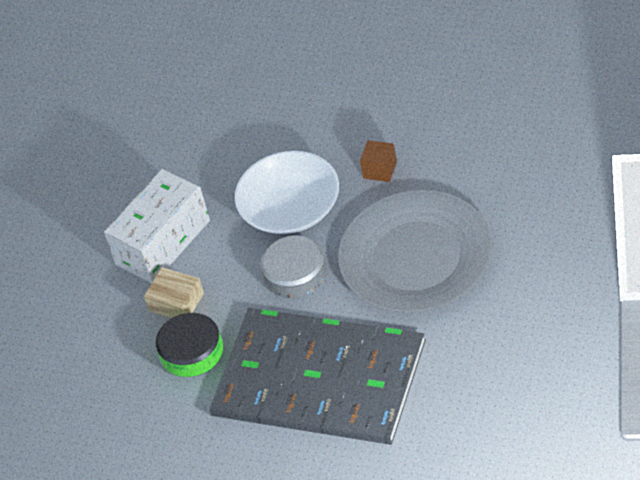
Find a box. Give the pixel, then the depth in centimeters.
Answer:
(157, 225), 324.9 centimeters

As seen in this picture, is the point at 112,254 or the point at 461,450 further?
the point at 112,254

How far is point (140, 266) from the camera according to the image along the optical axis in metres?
3.27

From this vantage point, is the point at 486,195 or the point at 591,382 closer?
the point at 591,382

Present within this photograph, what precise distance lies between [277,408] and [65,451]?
0.919 ft

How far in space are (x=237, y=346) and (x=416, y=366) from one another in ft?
0.78

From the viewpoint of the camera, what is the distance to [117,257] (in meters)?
3.29

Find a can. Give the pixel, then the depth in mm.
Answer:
(293,266), 3218 mm

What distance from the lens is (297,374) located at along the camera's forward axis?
3.13 m

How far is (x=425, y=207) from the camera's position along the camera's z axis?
3.28 metres

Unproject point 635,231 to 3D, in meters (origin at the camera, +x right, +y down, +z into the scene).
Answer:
(0.401, -0.011, 3.094)

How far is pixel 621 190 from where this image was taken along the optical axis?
3.08m

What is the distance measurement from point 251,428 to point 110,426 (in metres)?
0.19

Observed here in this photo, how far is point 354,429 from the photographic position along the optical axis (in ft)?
10.05

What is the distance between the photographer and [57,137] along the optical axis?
3.48 m

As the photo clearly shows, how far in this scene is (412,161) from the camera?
10.980 ft

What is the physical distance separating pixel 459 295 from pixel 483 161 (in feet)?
0.80

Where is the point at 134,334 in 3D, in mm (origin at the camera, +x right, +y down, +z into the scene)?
(-246, 125, 3233)
